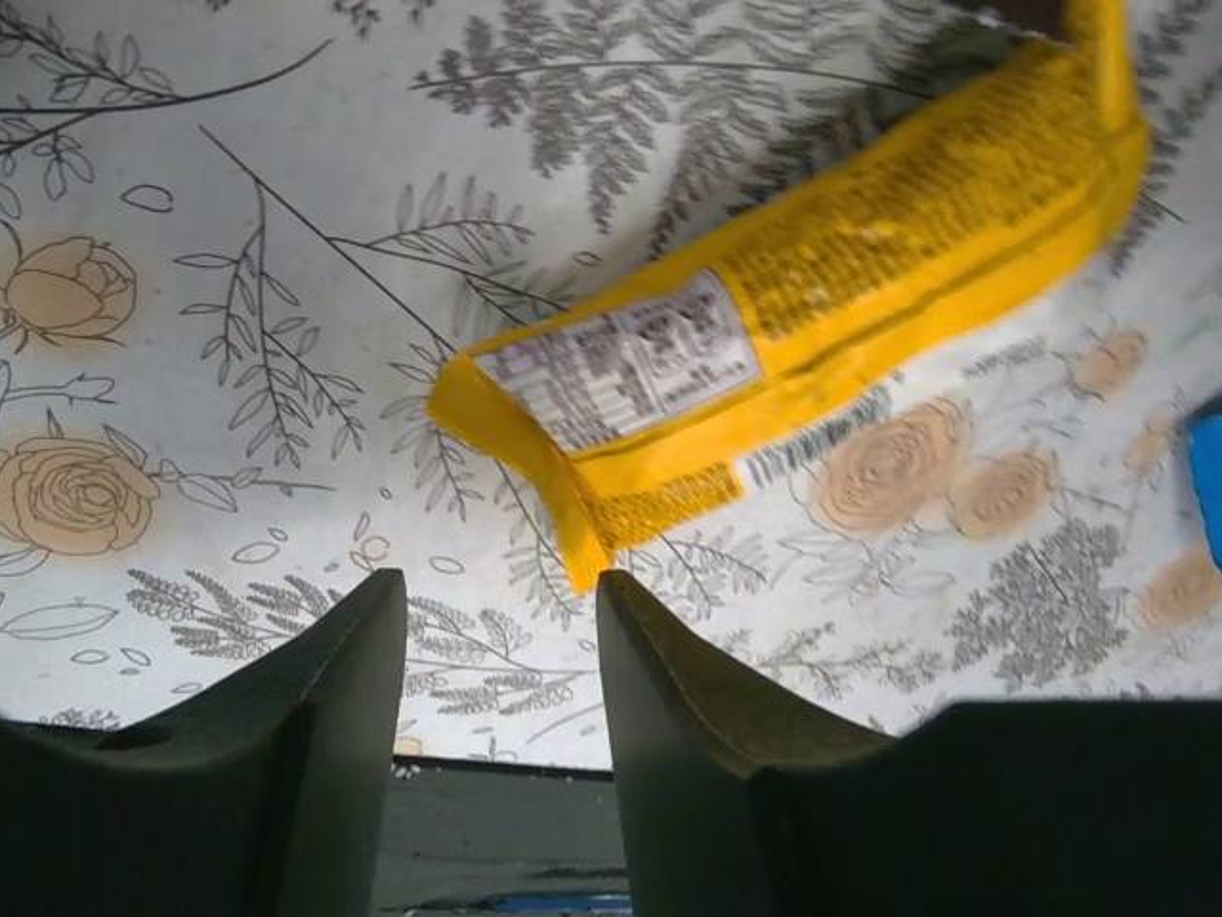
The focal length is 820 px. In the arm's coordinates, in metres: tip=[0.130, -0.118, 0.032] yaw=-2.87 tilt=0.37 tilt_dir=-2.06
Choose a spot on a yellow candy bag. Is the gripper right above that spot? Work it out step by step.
Yellow candy bag: pixel (621, 400)
Spot straight below the gripper: (474, 493)
Error right in the image ≈ 0.021 m
Error up in the image ≈ 0.031 m
Image right, in the arm's axes = (cos(yaw), sin(yaw)) = (cos(-2.87), sin(-2.87)) = (-0.963, -0.268)
Image up, in the arm's axes = (-sin(yaw), cos(yaw)) = (0.268, -0.963)
Move = error right × image right + error up × image up = 0.021 × (-0.963, -0.268) + 0.031 × (0.268, -0.963) = (-0.012, -0.035) m
Goal = tip + move = (0.130, -0.118) + (-0.012, -0.035) = (0.118, -0.153) m
Distance to move = √((-0.012)² + (-0.035)²) = 0.037 m
Lined up (within 0.02 m)? 0.037 ≥ 0.02, so no
